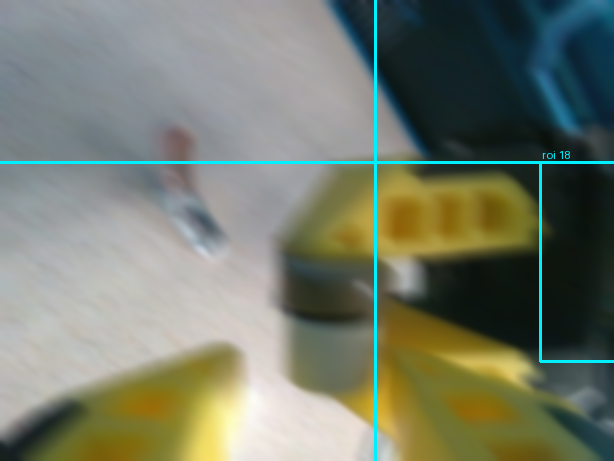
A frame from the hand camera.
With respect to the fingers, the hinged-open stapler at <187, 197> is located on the left.
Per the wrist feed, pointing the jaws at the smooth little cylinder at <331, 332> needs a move up.
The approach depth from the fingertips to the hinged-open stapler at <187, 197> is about 21.1 centimeters.
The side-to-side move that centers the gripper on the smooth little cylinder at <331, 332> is 0.4 centimeters right.
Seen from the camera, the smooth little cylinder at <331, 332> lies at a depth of 8.2 centimeters.
